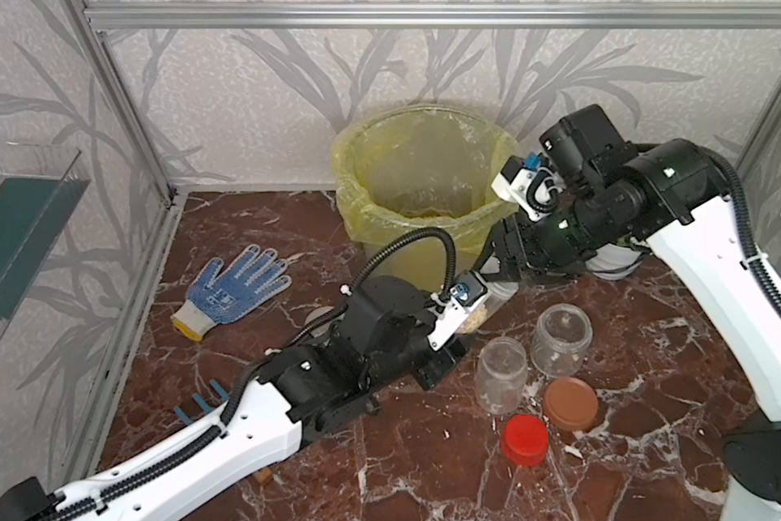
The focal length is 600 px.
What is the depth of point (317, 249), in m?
1.138
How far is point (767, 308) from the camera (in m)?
0.466
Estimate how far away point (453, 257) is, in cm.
61.0
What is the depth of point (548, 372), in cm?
96.4
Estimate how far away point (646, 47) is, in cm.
103.7
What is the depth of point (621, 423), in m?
0.921
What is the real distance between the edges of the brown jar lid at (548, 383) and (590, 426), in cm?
8.7
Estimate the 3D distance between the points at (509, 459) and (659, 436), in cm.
23.3
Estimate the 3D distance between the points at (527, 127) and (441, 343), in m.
0.637
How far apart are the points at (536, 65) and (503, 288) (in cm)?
53.6
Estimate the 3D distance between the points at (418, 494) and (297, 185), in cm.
68.8
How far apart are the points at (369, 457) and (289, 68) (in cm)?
66.9
